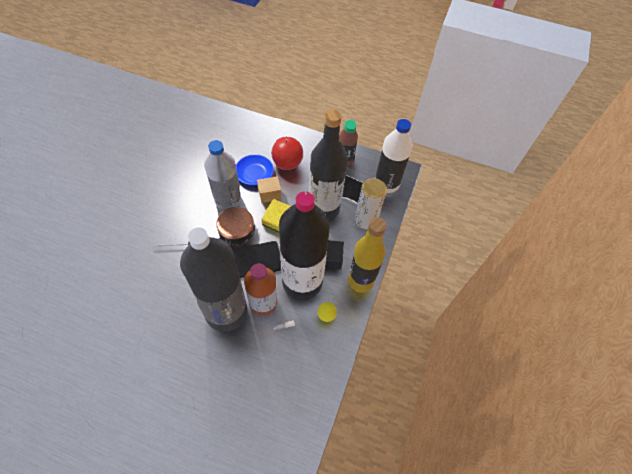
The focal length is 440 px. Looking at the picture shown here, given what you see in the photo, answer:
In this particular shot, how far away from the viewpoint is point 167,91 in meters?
1.245

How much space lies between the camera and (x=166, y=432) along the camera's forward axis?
801 millimetres

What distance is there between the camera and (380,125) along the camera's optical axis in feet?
8.067

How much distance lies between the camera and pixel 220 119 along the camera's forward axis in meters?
1.198

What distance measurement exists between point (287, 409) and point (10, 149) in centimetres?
95.0

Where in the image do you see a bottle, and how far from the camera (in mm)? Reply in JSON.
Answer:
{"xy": [222, 177], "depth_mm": 943}

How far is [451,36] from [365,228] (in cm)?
123.5

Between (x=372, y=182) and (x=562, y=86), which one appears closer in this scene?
(x=372, y=182)

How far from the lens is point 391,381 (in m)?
1.752

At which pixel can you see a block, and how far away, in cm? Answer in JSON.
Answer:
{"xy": [269, 190], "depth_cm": 103.1}

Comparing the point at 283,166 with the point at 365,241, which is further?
the point at 283,166

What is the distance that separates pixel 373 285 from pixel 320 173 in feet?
0.893

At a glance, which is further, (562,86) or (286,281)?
(562,86)

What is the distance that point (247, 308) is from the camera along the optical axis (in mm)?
925

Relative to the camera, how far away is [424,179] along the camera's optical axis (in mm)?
2279

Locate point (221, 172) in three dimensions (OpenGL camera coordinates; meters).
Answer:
(-0.200, 0.137, -0.934)

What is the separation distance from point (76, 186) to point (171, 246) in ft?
0.988

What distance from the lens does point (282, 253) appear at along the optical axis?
31.77 inches

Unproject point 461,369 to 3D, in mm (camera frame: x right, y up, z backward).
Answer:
(406, -371, -1229)
